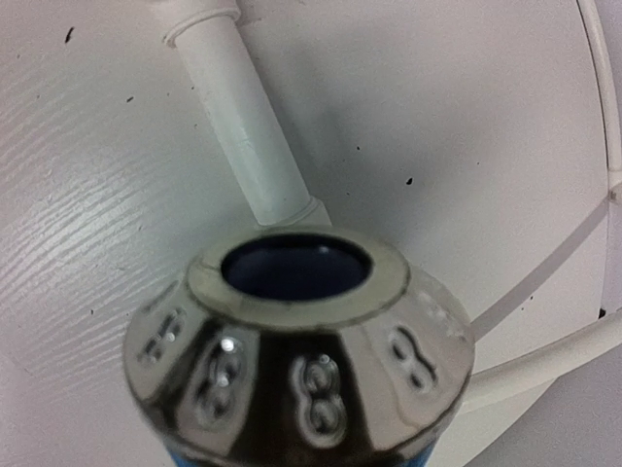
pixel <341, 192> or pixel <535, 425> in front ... Pixel <341, 192>.
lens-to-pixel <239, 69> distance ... 4.6 inches.
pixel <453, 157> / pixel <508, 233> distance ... 3.5 inches.
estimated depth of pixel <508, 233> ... 8.9 inches.
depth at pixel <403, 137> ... 6.9 inches.
